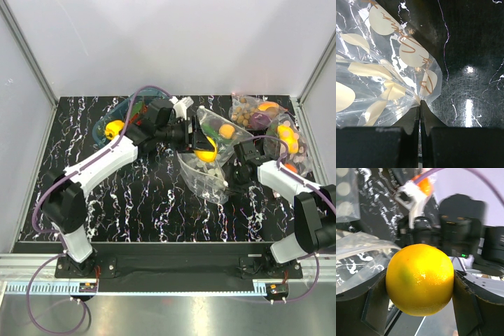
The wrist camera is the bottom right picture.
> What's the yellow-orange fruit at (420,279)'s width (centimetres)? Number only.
5.5
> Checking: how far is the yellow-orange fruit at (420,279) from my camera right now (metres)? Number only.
0.103
